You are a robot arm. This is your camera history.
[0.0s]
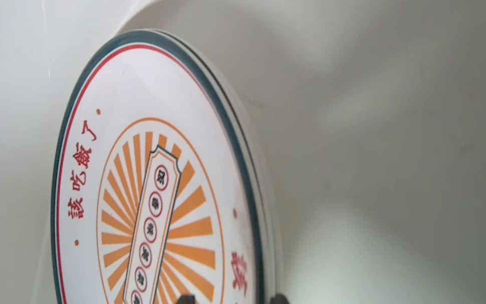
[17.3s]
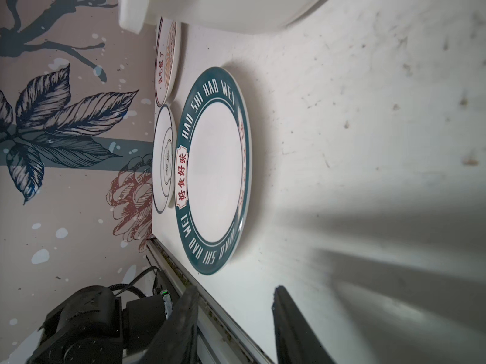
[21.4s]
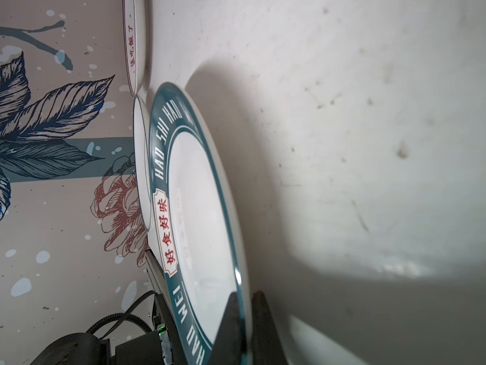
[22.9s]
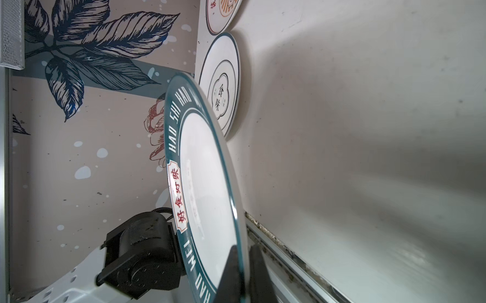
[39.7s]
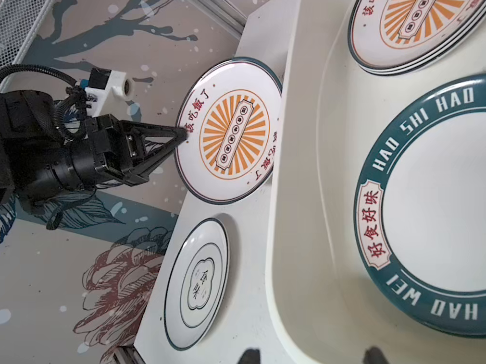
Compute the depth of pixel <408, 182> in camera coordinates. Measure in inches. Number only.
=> 10.2
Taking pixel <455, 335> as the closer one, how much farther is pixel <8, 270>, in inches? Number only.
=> 18.4
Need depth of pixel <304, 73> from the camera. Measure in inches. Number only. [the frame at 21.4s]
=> 2.5
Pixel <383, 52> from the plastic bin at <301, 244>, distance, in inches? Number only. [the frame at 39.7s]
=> 8.5
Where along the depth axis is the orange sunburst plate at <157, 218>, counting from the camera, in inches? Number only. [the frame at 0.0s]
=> 6.4
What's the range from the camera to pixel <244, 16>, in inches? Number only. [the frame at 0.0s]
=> 5.6
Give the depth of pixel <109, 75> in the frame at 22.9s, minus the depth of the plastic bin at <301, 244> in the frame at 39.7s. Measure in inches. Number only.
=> 7.2
